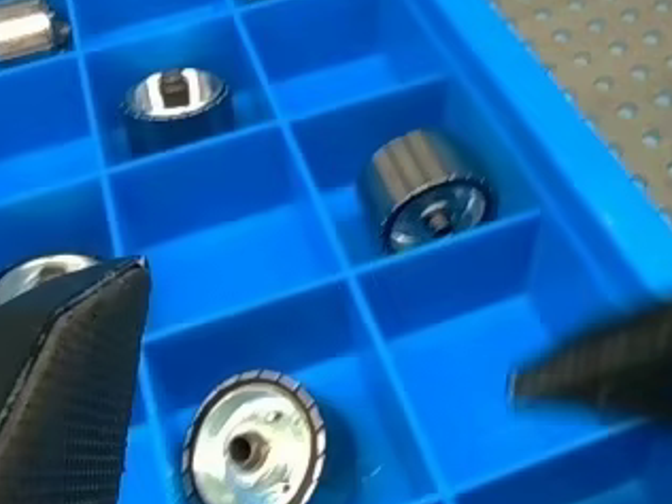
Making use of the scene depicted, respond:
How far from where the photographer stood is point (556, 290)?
215 millimetres

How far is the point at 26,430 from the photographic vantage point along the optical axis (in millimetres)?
71

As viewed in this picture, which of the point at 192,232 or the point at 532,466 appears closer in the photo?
the point at 532,466

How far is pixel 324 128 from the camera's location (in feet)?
0.79

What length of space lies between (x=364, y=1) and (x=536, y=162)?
10.5 centimetres

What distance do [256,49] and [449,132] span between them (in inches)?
3.04

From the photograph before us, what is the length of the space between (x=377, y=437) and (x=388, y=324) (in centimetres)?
2.9

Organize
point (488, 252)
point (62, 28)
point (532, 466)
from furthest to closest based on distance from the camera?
point (62, 28) > point (488, 252) > point (532, 466)

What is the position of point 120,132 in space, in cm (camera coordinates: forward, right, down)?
(26.8, -7.0, -3.9)

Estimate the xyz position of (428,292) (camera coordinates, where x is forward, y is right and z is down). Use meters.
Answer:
(0.217, 0.024, 0.010)

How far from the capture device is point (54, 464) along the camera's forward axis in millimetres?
76

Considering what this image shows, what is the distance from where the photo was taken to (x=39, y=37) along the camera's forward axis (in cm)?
26.8

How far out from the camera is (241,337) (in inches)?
8.09

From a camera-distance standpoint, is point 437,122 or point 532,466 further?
point 437,122

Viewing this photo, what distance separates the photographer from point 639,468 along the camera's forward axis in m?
0.19

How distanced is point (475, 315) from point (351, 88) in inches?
3.98

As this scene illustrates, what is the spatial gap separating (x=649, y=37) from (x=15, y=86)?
0.23m

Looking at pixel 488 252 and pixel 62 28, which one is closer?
pixel 488 252

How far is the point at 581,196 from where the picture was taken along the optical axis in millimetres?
191

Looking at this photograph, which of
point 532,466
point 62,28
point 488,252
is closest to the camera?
point 532,466

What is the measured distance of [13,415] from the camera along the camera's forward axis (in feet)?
0.23

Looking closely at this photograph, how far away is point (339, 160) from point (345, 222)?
1.9 centimetres

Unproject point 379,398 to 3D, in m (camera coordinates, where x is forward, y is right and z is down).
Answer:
(0.206, 0.010, 0.035)
